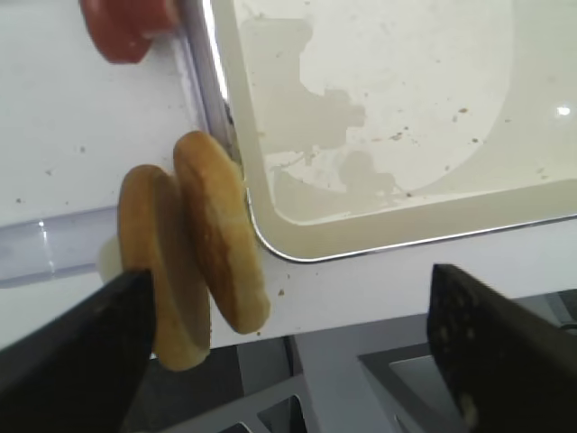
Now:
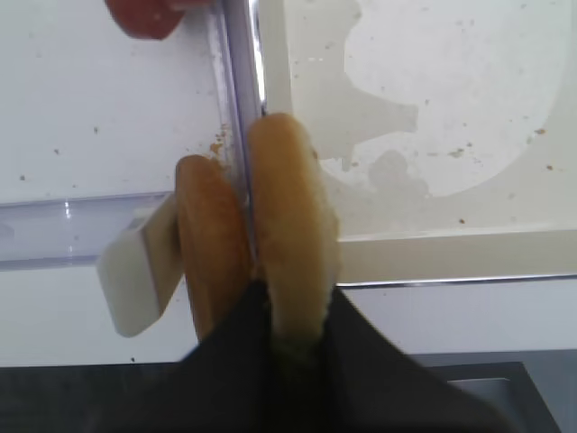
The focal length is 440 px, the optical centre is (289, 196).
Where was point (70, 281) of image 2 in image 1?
[69, 291]
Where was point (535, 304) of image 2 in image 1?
[482, 260]
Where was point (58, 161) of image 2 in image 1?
[49, 181]
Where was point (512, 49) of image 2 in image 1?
[429, 45]
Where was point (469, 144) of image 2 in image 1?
[406, 128]
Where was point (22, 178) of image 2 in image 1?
[18, 200]
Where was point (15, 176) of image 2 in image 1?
[12, 199]
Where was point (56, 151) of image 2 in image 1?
[48, 172]
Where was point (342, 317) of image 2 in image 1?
on the gripper
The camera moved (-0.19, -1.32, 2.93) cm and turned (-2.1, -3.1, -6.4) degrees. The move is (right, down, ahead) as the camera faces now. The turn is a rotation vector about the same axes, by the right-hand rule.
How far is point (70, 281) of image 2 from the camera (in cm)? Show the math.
Match in image 1: (69, 291)
Lens distortion: small
With the camera's turn undone = (69, 291) rotated by (2.1, 3.1, 6.4) degrees = (91, 249)
Parallax in y = 249 - 281 = -32 px
Pixels from centre = 249 - 196 = 53 px
Depth = (focal length * move down - pixels from centre * move ahead) / parallax = (440 * (-1.32) - 53 * 2.93) / (-32) = (-580.8 - 155.29) / (-32) = -736.09 / (-32) = 23.0 cm
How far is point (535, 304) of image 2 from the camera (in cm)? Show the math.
Match in image 1: (482, 260)
Lens distortion: small
With the camera's turn undone = (482, 260) rotated by (2.1, 3.1, 6.4) degrees = (502, 268)
Parallax in y = 268 - 304 = -36 px
Pixels from centre = 268 - 196 = 72 px
Depth = (focal length * move down - pixels from centre * move ahead) / parallax = (440 * (-1.32) - 72 * 2.93) / (-36) = (-580.8 - 210.96) / (-36) = -791.76 / (-36) = 22.0 cm
